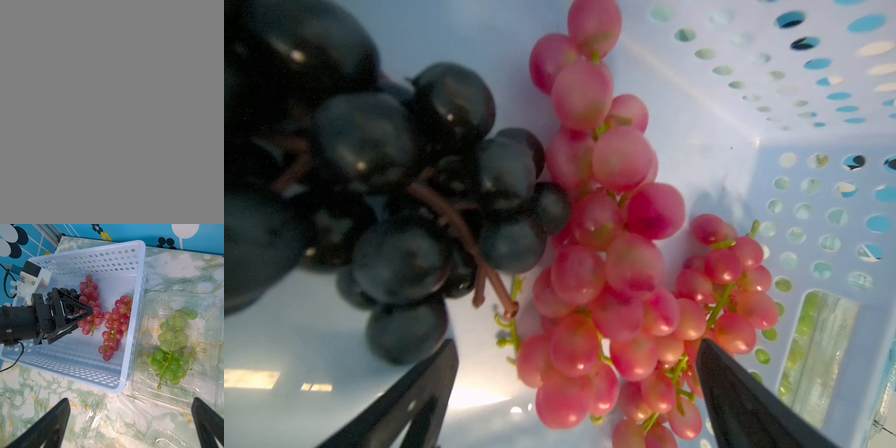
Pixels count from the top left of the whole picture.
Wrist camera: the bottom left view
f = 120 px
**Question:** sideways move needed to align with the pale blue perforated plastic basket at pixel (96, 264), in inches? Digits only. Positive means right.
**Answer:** -3.1

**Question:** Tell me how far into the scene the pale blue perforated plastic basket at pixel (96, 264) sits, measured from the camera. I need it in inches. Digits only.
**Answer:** 12.1

